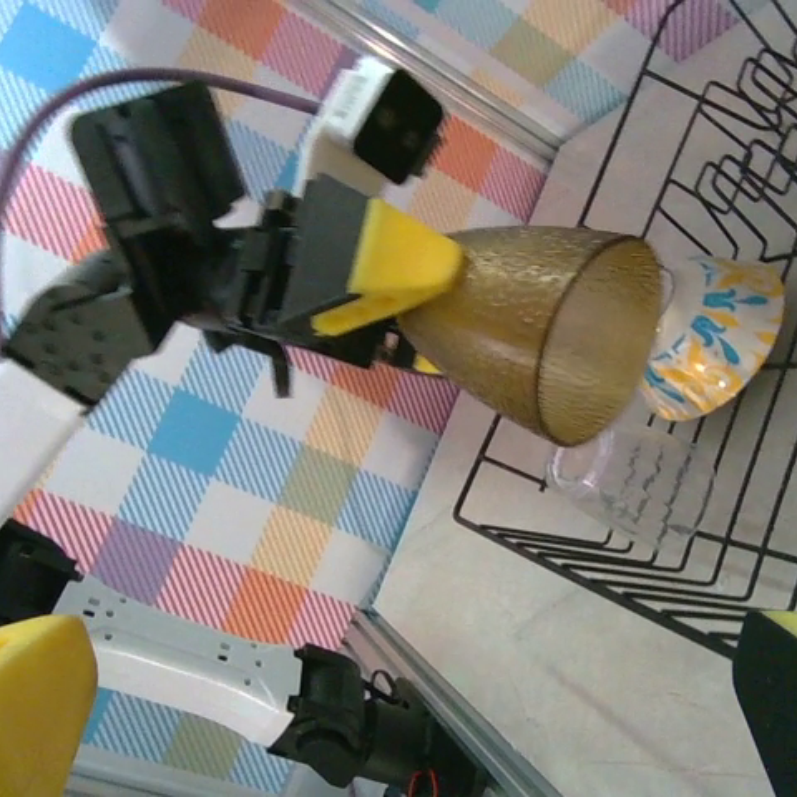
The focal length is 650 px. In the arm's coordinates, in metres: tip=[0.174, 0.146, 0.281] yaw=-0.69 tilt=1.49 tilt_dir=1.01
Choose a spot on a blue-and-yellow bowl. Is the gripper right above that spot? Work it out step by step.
Blue-and-yellow bowl: pixel (711, 341)
Where the gripper would land: right of the image
Gap right in the image ≈ 0.000 m
Gap up in the image ≈ 0.288 m
Image right, in the arm's axes = (cos(yaw), sin(yaw)) = (cos(-0.69), sin(-0.69)) = (0.771, -0.637)
Image up, in the arm's axes = (-sin(yaw), cos(yaw)) = (0.637, 0.771)
Move = gap right × image right + gap up × image up = 0.000 × (0.771, -0.637) + 0.288 × (0.637, 0.771) = (0.183, 0.222) m
Goal = tip + move = (0.174, 0.146) + (0.183, 0.222) = (0.357, 0.368) m
Distance to move = √(0.183² + 0.222²) = 0.288 m
Lined up (within 0.02 m)? 0.288 ≥ 0.02, so no
